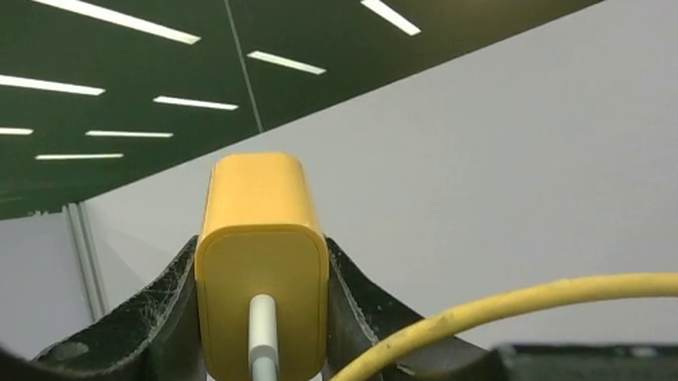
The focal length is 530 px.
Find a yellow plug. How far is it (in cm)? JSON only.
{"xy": [261, 246], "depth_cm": 10.8}
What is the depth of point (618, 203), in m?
0.485
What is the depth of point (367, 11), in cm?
74.8
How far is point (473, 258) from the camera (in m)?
0.551
